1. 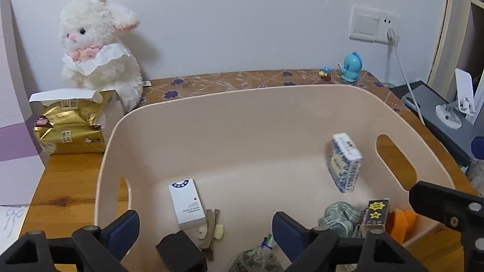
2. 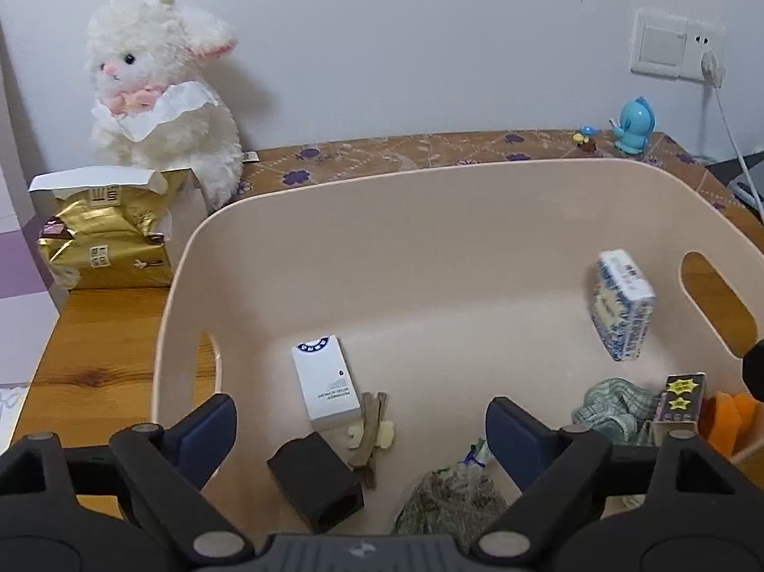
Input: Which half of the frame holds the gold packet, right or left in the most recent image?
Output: Left.
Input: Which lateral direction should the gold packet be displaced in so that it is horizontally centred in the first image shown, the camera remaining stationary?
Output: Right.
